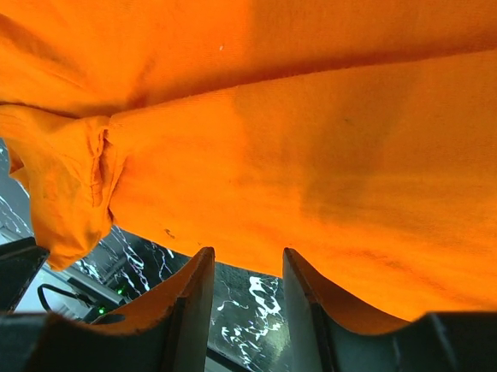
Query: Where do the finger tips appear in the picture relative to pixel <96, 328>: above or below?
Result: above
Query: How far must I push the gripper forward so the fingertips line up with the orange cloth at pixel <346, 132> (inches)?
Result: 0.6
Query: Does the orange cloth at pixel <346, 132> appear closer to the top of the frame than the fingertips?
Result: yes
